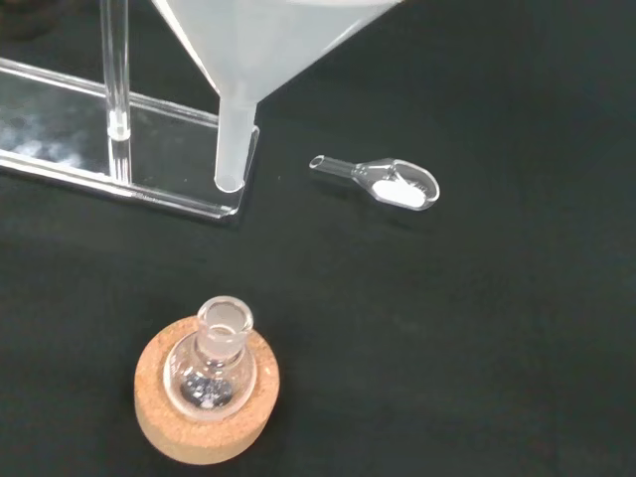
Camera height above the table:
35 centimeters.
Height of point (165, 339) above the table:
3 centimeters.
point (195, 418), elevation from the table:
3 centimeters.
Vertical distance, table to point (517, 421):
0 centimeters.
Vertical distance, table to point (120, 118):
3 centimeters.
